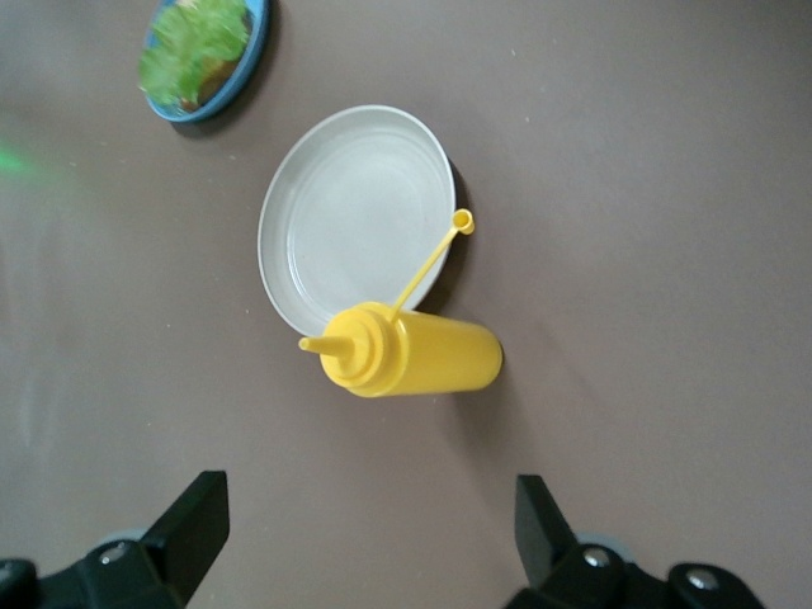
Q1. In the wrist camera's image, what's the vertical gap between the yellow squeeze bottle and the gripper's pointing direction (centimetres)?
A1. 3.3 centimeters up

Q2. Is the gripper going to be short of the yellow squeeze bottle even after moving 10 centimeters in the direction it points? (yes/no)
A2. no

